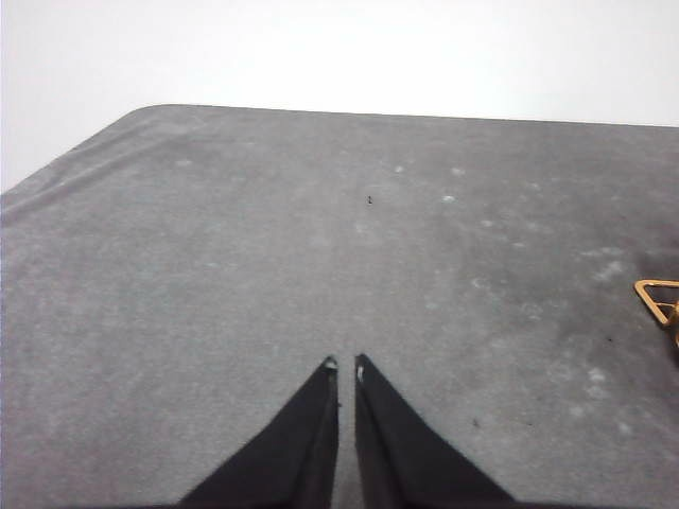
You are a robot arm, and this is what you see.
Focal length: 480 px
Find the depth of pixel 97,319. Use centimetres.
31.3

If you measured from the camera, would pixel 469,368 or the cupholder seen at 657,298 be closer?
pixel 469,368

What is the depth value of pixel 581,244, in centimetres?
40.5

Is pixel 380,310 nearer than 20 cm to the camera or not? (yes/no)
no

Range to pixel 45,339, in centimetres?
29.7

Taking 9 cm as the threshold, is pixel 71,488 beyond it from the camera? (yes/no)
yes

